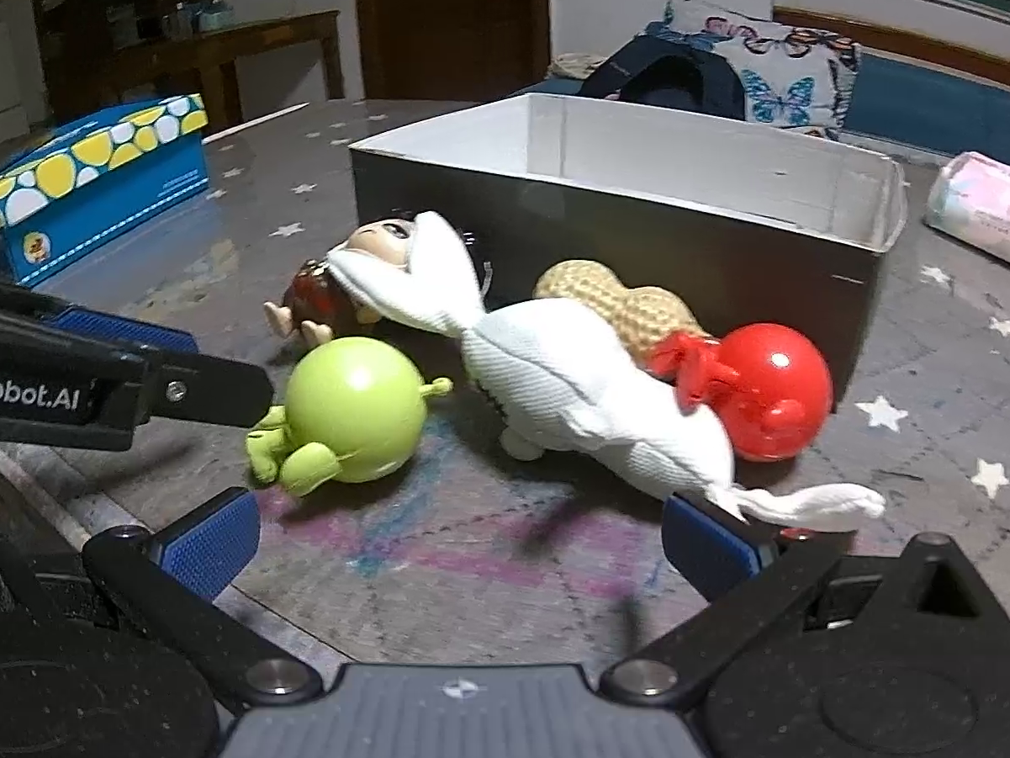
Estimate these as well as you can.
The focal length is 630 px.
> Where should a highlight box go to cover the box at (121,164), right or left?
left
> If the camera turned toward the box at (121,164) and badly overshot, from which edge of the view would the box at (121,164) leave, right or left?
right
